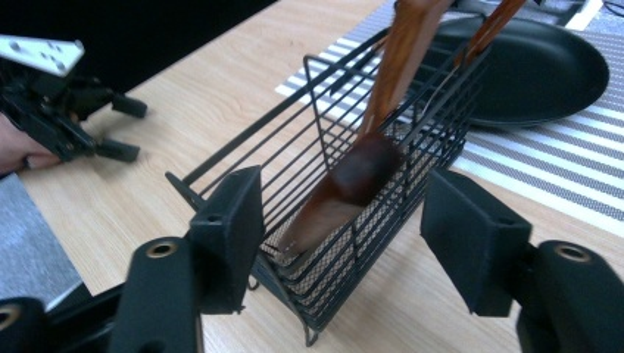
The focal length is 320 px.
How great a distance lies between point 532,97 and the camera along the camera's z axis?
0.337 m

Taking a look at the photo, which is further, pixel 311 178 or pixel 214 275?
pixel 311 178

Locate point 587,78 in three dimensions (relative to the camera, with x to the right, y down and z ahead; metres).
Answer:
(0.285, -0.101, 0.327)

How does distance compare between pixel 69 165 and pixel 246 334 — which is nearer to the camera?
pixel 246 334

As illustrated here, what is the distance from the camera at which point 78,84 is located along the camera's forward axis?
384 mm

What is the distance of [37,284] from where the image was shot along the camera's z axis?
104.1 cm

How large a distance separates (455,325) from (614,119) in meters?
0.271

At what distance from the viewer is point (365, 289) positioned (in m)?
0.245

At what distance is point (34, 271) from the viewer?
107.7cm

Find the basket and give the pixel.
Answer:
(309, 138)

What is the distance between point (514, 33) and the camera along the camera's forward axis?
15.89 inches

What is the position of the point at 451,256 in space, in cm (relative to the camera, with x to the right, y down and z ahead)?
(3.9, 2.2, 8.9)

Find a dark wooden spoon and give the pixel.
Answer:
[353, 177]

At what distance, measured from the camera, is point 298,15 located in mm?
577

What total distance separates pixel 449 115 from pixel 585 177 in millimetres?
164

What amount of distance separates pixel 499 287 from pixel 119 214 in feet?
1.169

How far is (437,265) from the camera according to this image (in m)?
0.249

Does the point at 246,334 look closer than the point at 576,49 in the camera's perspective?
Yes

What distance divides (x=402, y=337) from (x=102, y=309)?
0.206 metres
